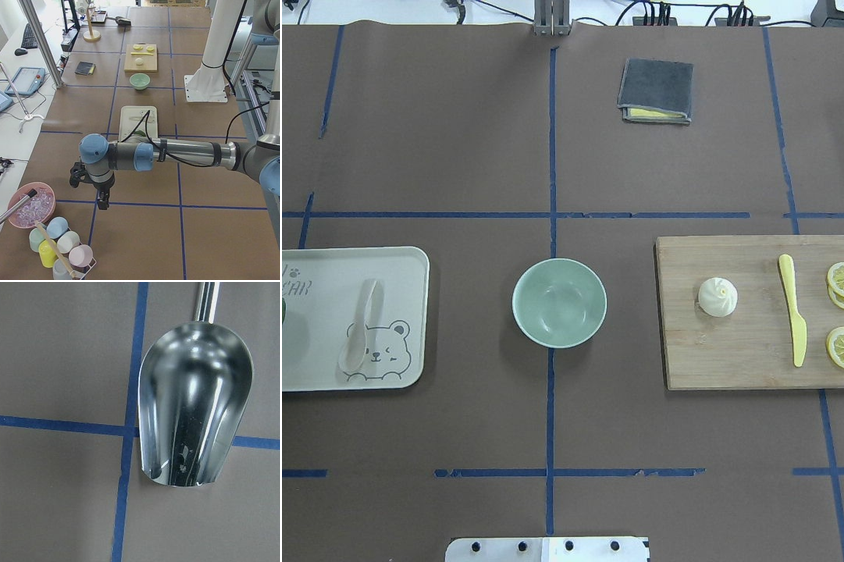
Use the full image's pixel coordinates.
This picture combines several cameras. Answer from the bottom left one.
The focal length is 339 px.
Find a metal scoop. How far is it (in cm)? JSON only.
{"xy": [193, 407], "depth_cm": 29.9}
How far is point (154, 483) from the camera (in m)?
0.335
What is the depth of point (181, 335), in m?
0.288
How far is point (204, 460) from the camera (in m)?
0.307
